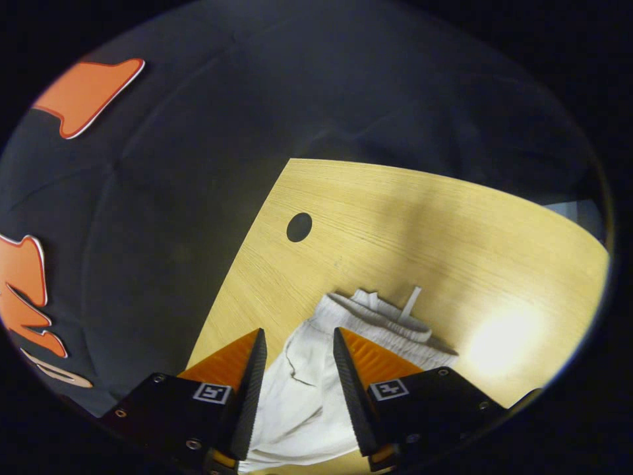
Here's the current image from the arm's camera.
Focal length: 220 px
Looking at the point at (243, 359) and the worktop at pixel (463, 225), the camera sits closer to the point at (243, 359).
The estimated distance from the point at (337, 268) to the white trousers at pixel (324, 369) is 13.2cm.
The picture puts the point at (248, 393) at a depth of 6.8cm.
